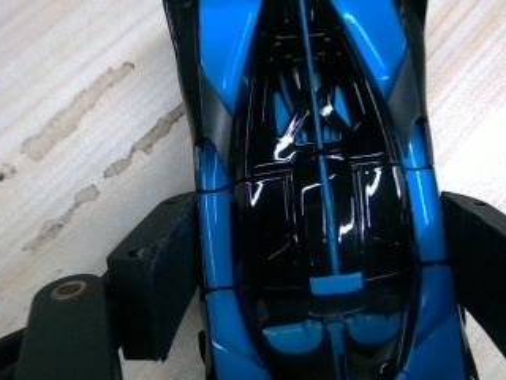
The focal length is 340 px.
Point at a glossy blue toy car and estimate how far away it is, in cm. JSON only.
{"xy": [329, 304], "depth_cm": 7.1}
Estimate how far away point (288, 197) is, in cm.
7.2
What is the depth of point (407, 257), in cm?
7.4
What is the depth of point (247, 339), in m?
0.073
